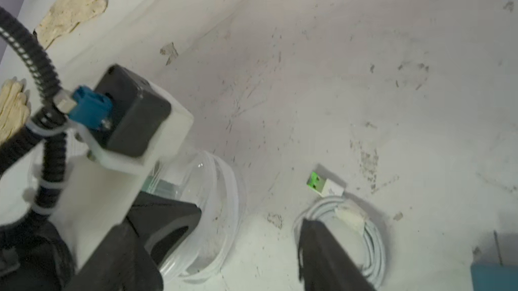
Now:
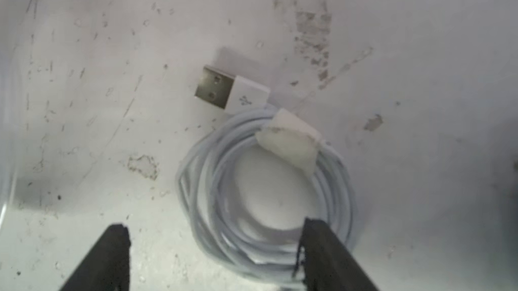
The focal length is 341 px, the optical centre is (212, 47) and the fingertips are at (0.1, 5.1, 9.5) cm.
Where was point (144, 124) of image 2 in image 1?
[278, 196]
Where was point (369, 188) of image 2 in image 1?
[394, 251]
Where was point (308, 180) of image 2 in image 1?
[361, 239]
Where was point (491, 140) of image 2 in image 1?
[459, 236]
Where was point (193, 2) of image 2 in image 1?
[309, 138]
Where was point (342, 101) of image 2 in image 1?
[382, 202]
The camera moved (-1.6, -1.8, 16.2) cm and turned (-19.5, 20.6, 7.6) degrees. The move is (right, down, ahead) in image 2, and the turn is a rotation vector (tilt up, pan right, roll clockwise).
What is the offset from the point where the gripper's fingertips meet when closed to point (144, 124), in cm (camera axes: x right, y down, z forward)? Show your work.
Same point in image 1: (278, 196)
Lens distortion: small, but non-square pixels can throw off triangulation
Estimated depth ~ 14.3 cm
Right of the camera ~ -2.8 cm
Down from the camera ~ 3.0 cm
Offset = (right, down, depth) - fingertips = (-2.8, 3.0, 14.3) - (0.1, 5.1, 9.5) = (-2.9, -2.1, 4.8) cm
Is that point where the fingertips would close? no
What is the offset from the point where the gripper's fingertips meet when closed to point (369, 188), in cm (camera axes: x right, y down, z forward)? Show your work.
Same point in image 1: (394, 251)
Lens distortion: small
With the camera's turn undone = (394, 251) rotated by (19.5, -20.6, -7.6) degrees = (258, 90)
Parallax in x = 258 - 369 = -111 px
Pixels from centre = 258 - 212 = 46 px
Depth = (focal length * move right - pixels from centre * move ahead) / parallax = (341 * (-1.6) - 46 * 16.2) / (-111) = (-545.6 - 745.2) / (-111) = -1290.8 / (-111) = 11.6 cm
Right of the camera ~ 5.4 cm
Down from the camera ~ 4.5 cm
Offset = (right, down, depth) - fingertips = (5.4, 4.5, 11.6) - (0.1, 5.1, 9.5) = (5.3, -0.6, 2.1) cm
Is that point where the fingertips would close? no
